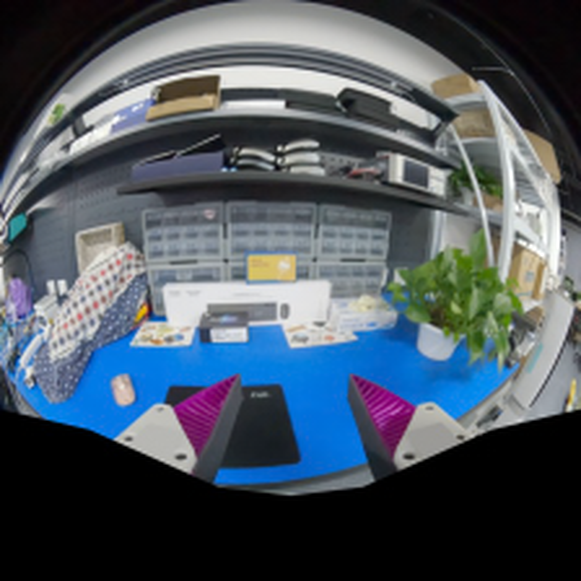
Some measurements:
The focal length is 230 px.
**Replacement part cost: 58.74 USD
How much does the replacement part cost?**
58.74 USD

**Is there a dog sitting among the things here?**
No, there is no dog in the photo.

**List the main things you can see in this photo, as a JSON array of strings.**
["potted plant", "computer mouse", "black mouse pad", "clear plastic drawers", "yellow box", "long white box", "patterned cloth", "shelves", "gripper fingers"]

**depth from camera for the blue table at pixel x=312, y=364
Report lengths in inches.**
22.0

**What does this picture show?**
A wide fisheye view shows a two-fingered gripper over a cluttered workbench, with storage drawers and shelves behind it.

